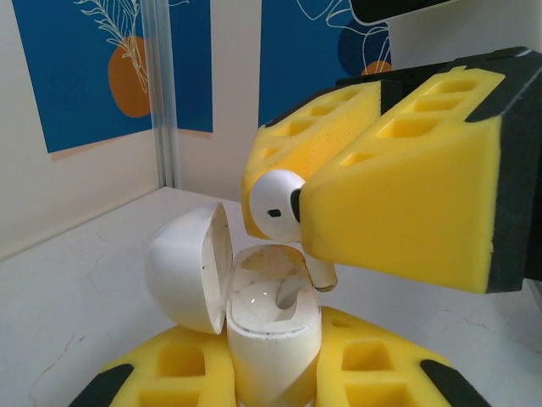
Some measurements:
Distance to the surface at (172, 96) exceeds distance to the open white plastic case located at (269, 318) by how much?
Just about 0.681 metres.
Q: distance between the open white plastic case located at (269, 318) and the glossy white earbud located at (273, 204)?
Best guess: 0.023 metres.
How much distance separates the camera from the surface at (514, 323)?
The depth is 0.399 metres.
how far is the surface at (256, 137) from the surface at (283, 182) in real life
Approximately 0.036 metres.
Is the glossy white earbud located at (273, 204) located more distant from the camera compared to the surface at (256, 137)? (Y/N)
N
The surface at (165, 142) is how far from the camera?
Depth: 0.778 metres.
